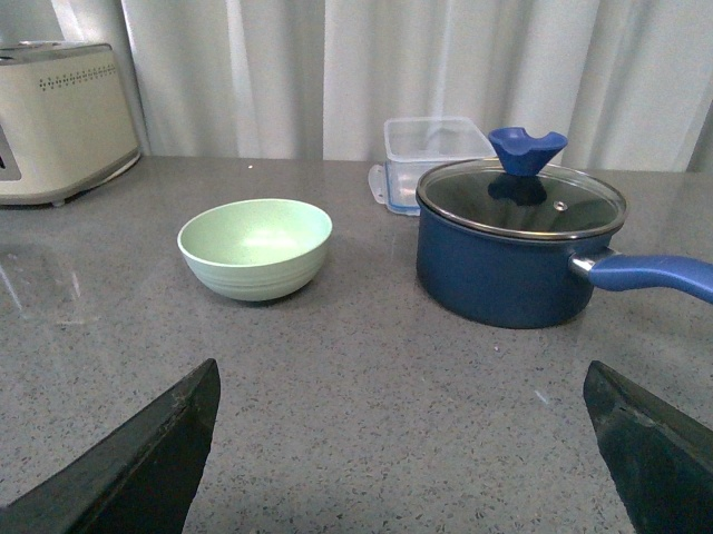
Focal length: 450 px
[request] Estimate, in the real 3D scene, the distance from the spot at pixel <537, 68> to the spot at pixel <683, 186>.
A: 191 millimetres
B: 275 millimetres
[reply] B
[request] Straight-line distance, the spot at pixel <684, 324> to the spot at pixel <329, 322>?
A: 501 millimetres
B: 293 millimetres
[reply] B
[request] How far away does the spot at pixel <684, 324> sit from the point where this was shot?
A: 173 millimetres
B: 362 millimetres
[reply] B
